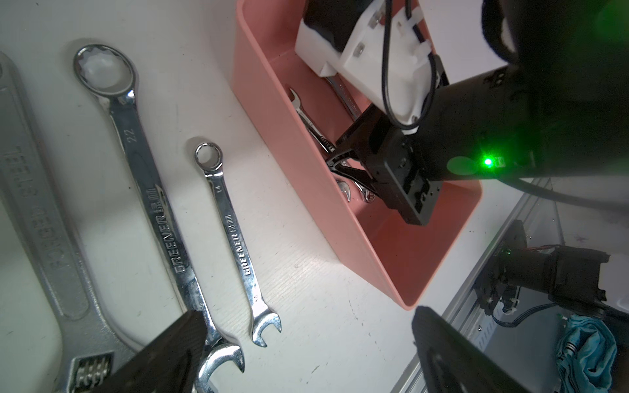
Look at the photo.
**Question:** Depth of point (310, 42) from the viewer? Give it in mm.
**Answer:** 133 mm

**Question:** Estimate how far from the lens point (561, 318) is. Give it in mm.
**Answer:** 581 mm

**Question:** distance from camera to point (554, 285)? Give it in mm.
**Answer:** 349 mm

**Question:** Straight-line distance, point (261, 279) to point (554, 285)? Give it in mm.
**Answer:** 462 mm

**Question:** closest to cam between point (413, 118) and point (261, 279)?
**Answer:** point (413, 118)

